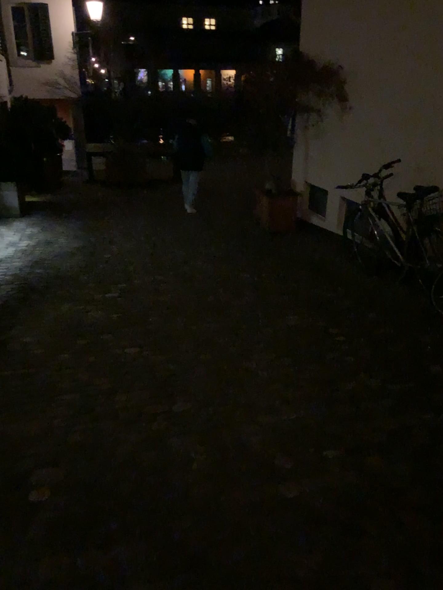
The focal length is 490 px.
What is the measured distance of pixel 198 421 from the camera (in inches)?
95.8

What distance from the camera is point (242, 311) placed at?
400 cm

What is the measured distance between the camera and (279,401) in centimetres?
265

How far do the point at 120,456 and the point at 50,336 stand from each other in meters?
1.52

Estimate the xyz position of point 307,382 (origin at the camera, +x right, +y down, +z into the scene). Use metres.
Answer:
(0.50, 0.55, 2.85)

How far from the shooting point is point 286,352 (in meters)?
3.24

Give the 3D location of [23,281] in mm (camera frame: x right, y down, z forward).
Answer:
(-1873, -70, 4648)

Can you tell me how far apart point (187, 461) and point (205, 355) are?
1.09 m

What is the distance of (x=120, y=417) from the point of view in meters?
2.45

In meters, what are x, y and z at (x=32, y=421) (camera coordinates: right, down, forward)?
(-0.92, 0.65, 2.40)

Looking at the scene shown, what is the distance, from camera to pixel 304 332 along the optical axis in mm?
3602

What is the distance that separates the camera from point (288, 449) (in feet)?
7.31

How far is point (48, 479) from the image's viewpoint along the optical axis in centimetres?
200

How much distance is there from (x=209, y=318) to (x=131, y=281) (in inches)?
48.4

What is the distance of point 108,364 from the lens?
3.02m
